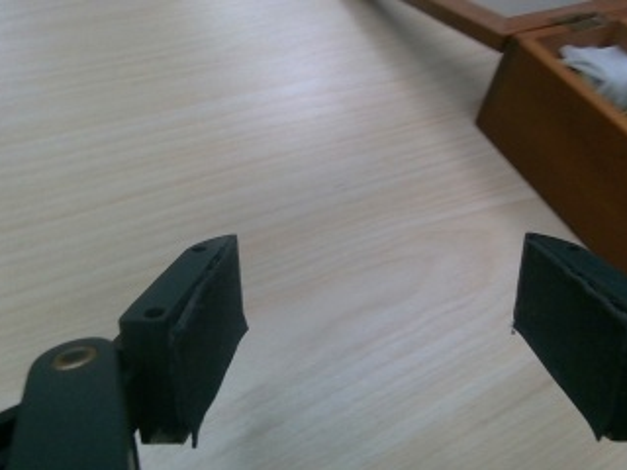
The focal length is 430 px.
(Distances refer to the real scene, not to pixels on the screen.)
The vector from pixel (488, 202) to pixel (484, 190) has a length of 0.7 cm.
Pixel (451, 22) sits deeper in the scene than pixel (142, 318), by 14.4 cm.
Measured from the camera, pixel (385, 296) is 16.2 cm away.
